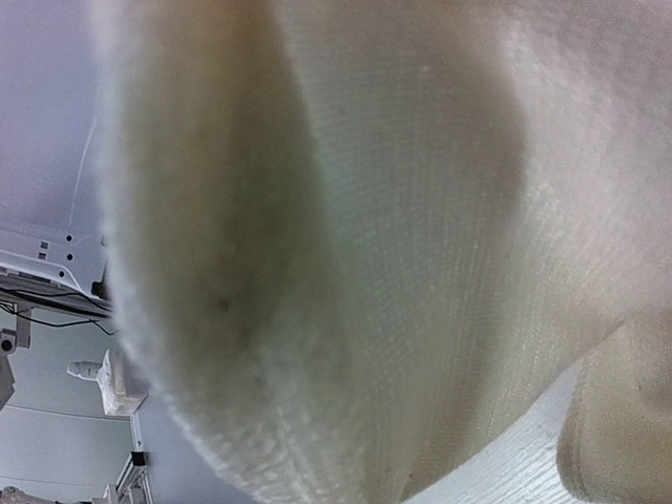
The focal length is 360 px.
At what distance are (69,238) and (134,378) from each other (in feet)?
1.355

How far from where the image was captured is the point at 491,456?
0.555 ft

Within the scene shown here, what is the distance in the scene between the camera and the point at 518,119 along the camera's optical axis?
13.4 cm

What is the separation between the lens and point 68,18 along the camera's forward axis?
287 millimetres

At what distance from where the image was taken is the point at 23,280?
44.8 centimetres

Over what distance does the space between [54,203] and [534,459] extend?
24.23 inches

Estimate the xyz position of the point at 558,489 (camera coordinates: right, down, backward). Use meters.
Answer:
(0.119, 0.123, -0.134)

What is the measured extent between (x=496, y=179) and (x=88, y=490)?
2.699 metres

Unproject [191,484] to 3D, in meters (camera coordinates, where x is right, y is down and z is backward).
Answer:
(-0.189, 0.318, -0.404)

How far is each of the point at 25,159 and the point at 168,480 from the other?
53.7 cm

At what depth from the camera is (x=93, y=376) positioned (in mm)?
669

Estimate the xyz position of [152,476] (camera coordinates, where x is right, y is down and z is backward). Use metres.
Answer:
(-0.326, 0.412, -0.526)

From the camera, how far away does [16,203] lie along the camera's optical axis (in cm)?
40.0

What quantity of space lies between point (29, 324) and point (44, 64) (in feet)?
1.649

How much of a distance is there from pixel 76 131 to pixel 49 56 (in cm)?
11.1

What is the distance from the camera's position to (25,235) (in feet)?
0.881

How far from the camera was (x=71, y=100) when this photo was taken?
352mm

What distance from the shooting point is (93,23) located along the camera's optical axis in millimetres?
306
